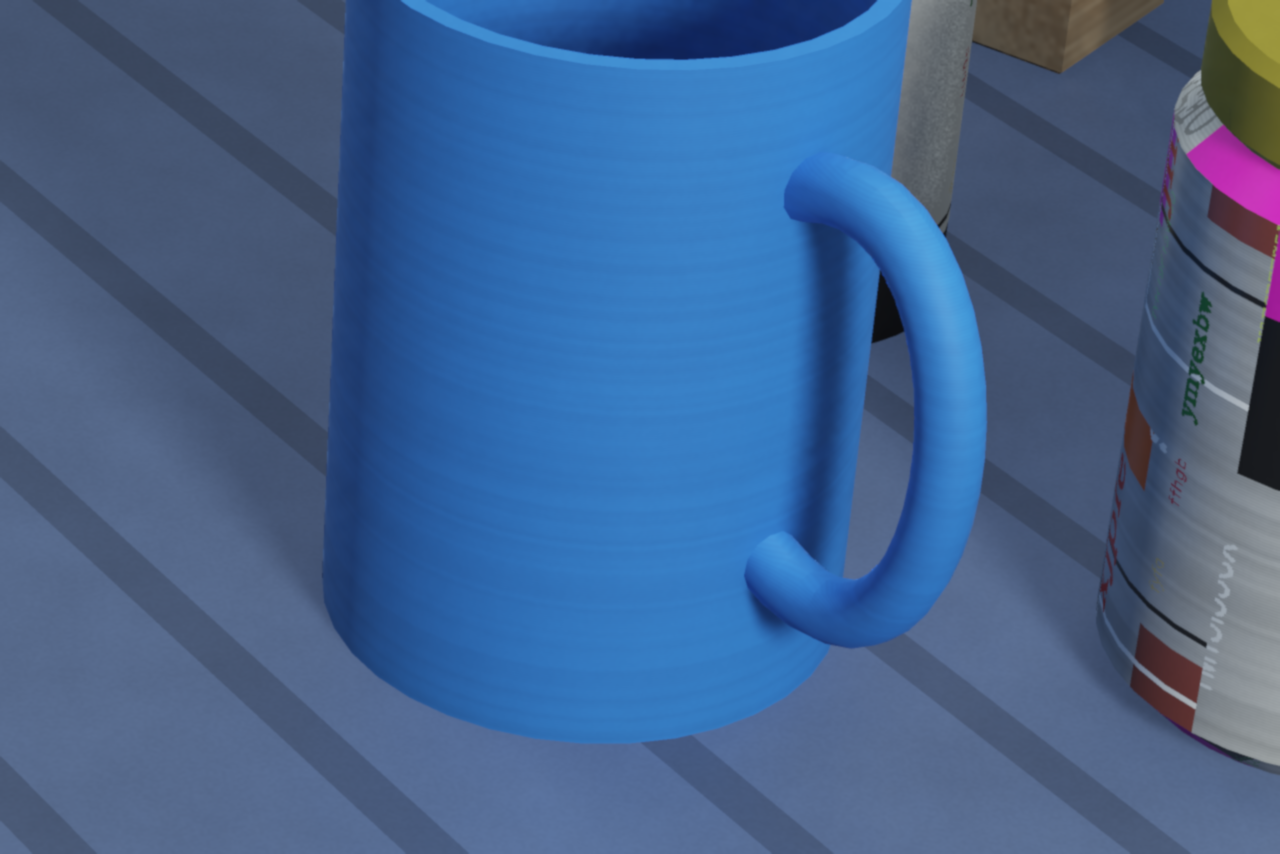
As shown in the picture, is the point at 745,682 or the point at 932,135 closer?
the point at 745,682

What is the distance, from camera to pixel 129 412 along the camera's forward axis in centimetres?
70.2

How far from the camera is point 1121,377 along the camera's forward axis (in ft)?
2.411

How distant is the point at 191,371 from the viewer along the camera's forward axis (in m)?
0.714

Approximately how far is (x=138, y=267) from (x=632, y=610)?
0.157m

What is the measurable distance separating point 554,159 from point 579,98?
0.010 m

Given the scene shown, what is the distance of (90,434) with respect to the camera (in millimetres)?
696

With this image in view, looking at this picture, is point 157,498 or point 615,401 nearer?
point 615,401

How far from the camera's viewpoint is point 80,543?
669 mm

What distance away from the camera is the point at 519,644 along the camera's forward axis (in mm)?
626

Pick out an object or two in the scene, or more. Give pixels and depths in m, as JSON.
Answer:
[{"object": "mug", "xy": [628, 357], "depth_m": 0.598}]

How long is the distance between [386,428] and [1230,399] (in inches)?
4.79

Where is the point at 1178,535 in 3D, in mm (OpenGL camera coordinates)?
(79, -16, -626)

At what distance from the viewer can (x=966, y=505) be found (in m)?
0.590

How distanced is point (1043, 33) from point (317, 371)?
0.606ft

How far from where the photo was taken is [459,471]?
615 millimetres

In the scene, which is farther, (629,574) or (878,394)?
(878,394)

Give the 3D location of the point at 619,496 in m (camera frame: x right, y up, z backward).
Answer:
(-0.003, -0.010, -0.611)
